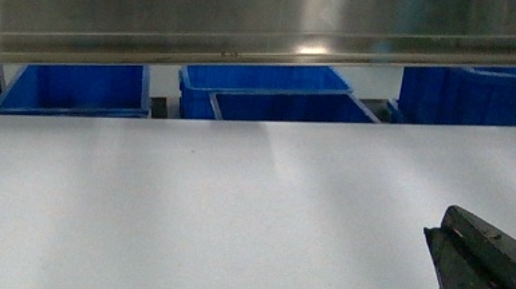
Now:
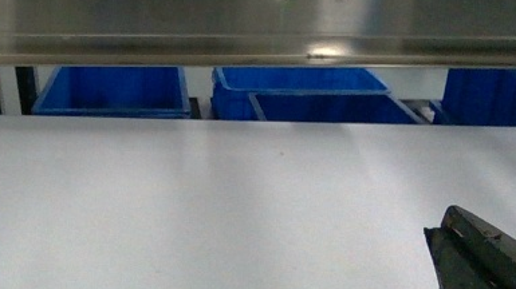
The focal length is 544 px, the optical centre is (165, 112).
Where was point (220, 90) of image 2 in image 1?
[184, 89]
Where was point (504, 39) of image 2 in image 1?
[415, 37]
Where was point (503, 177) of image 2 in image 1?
[412, 175]
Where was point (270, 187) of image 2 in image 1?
[175, 185]
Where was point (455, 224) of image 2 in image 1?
on the gripper
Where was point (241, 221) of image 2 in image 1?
[139, 218]
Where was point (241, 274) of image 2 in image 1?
[127, 271]
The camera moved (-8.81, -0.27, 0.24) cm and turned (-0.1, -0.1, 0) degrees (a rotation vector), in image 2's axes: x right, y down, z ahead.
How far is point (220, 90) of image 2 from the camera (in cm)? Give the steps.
Same point in image 1: (184, 89)
Lens distortion: small
Corrected for the turn = (184, 89) rotated by (0.1, 0.1, 0) degrees = (185, 88)
Disparity in x = 185 - 220 = -35 px
Pixels from centre = 185 - 165 = 20 px
Depth = (focal length * move right - pixels from centre * move ahead) / disparity = (544 * (-8.81) - 20 * 0.24) / (-35) = (-4792.64 - 4.8) / (-35) = -4797.44 / (-35) = 137.1 cm
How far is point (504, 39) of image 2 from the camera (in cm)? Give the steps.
Same point in image 1: (415, 37)
Lens distortion: small
Corrected for the turn = (415, 37) rotated by (0.1, 0.1, 0) degrees = (416, 36)
Disparity in x = 416 - 504 = -88 px
Pixels from centre = 416 - 165 = 251 px
Depth = (focal length * move right - pixels from centre * move ahead) / disparity = (544 * (-8.81) - 251 * 0.24) / (-88) = (-4792.64 - 60.24) / (-88) = -4852.88 / (-88) = 55.1 cm
